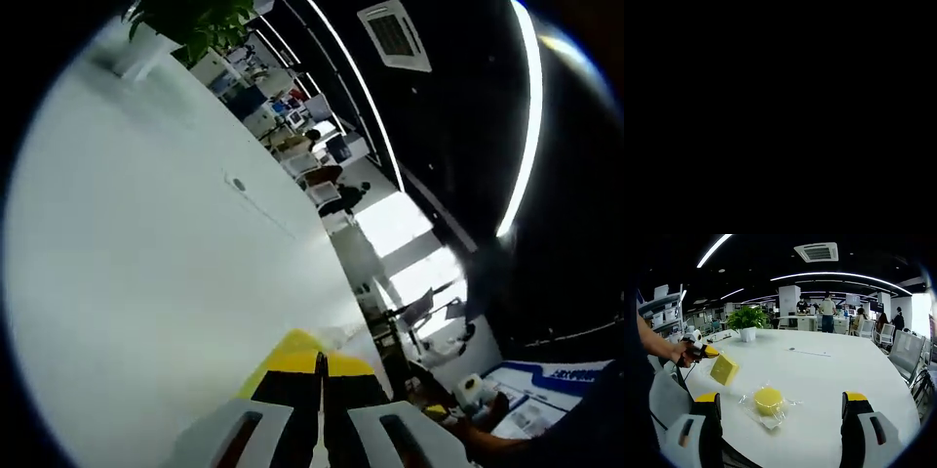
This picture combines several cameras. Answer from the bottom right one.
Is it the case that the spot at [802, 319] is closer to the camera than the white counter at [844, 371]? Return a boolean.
false
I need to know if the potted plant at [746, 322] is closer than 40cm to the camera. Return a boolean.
false
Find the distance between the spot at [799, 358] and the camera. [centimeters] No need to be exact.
54cm
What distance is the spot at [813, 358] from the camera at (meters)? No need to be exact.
0.52m
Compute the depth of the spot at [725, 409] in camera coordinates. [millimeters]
241mm
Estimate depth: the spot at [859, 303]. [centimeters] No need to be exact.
225cm
